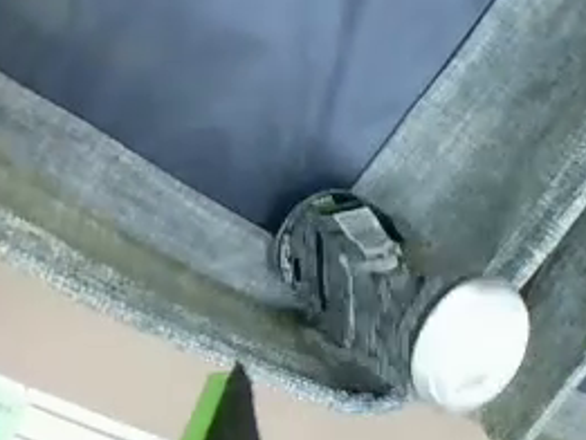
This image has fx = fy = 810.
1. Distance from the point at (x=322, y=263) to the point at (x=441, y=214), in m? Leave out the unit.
0.061
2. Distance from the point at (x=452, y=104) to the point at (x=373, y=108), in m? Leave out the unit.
0.037
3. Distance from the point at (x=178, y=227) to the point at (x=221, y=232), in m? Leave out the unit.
0.019
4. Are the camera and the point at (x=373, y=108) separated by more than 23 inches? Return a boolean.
False
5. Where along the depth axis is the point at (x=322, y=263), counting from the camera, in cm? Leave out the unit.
34.9
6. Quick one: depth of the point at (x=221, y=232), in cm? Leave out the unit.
35.6
